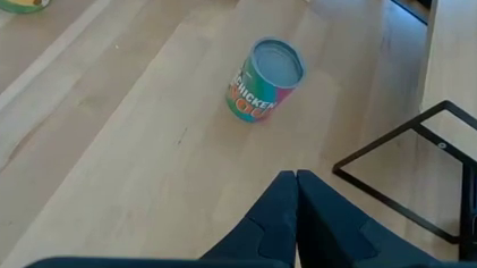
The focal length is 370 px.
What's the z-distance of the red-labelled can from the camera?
38.0 cm

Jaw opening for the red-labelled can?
5.8 cm

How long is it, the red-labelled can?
10.2 cm

